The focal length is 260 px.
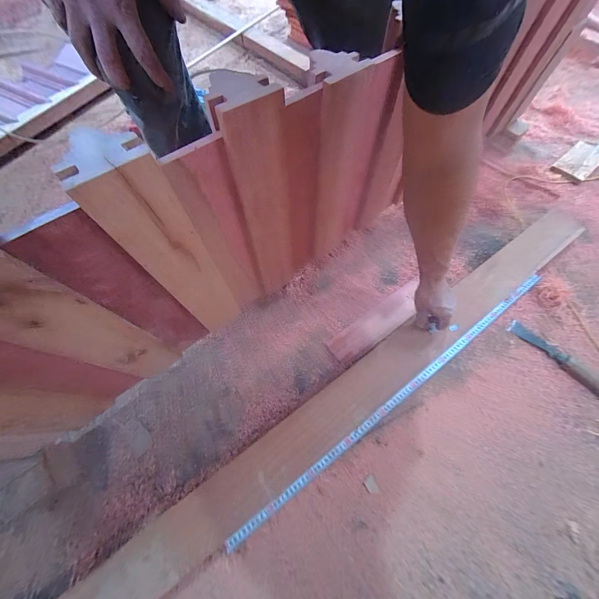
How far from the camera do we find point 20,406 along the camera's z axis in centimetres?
36.8

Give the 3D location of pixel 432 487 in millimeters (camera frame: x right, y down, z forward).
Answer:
(277, 392, 532)

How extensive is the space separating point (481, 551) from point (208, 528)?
522 mm

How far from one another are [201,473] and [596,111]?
1.93 metres

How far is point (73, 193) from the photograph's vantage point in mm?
204

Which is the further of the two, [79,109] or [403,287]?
[79,109]

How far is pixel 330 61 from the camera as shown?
0.31m

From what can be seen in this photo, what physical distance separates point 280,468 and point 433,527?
325 millimetres

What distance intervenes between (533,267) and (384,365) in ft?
1.64

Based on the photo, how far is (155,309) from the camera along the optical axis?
392mm

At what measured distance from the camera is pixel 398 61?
1.161ft

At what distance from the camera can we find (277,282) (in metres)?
0.55

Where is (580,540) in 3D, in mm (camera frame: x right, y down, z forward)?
(545, 468, 496)

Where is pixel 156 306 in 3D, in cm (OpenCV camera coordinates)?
(-21.6, 1.1, 38.7)

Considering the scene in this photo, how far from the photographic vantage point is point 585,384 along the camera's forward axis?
0.60 meters

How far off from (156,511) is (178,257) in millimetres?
518

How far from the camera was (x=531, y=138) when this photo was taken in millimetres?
943

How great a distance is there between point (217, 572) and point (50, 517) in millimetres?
341

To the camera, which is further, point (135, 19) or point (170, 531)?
point (170, 531)

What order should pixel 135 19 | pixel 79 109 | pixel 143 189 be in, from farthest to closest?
pixel 79 109 > pixel 135 19 > pixel 143 189

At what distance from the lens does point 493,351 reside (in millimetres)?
643

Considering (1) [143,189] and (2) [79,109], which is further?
(2) [79,109]

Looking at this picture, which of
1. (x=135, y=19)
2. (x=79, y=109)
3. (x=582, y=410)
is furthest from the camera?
(x=79, y=109)
